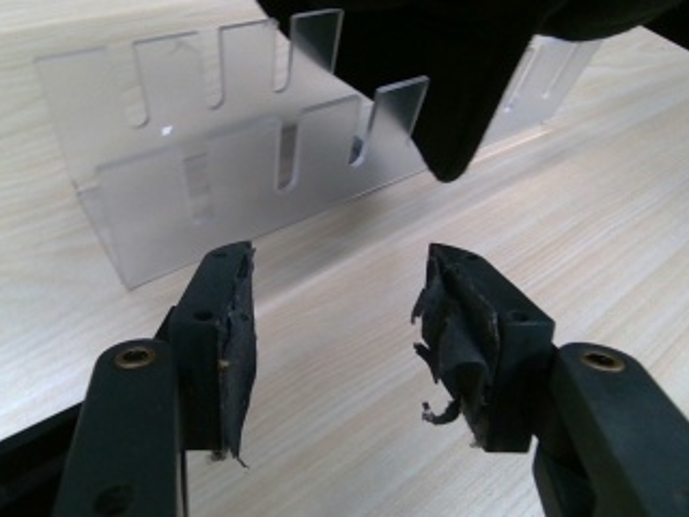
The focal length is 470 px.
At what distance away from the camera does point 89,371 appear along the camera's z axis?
0.17 meters

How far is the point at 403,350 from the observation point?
20.2 cm

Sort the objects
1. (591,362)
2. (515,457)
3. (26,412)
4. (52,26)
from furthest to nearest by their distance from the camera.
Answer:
(52,26) → (515,457) → (26,412) → (591,362)

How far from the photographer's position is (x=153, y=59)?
0.613 feet

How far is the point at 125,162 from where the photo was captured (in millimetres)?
138

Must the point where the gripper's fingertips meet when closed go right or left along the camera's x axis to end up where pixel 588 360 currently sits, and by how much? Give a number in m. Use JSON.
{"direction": "right", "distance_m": 0.038}

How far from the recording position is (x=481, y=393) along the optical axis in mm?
83

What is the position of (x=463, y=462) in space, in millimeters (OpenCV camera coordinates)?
(44, 76, 178)

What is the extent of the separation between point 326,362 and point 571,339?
118mm

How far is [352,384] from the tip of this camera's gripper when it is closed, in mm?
85

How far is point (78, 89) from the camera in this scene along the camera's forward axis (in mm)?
175

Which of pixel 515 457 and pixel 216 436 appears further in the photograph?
pixel 515 457

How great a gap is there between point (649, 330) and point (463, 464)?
0.13 metres

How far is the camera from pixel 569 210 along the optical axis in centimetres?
28.7

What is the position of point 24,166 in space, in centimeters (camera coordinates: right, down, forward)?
(-15.9, -4.6, 21.7)

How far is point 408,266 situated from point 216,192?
4.00 inches

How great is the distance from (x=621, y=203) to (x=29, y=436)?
1.072ft

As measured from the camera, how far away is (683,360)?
0.23m

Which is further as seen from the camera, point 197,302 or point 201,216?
point 201,216

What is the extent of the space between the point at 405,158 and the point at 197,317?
0.632 ft

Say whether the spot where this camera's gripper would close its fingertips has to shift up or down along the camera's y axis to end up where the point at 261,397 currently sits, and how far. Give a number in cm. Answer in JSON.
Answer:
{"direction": "down", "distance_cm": 4.5}

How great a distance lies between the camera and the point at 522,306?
0.08 m

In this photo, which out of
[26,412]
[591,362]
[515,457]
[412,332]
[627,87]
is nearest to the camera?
[591,362]

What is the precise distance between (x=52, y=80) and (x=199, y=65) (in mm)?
61

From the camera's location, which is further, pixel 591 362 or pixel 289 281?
pixel 289 281

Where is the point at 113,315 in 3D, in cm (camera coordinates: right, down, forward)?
(-9.4, 2.3, 18.1)

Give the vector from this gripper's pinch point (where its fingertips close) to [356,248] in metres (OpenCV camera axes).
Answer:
(0.006, -0.012, 0.118)
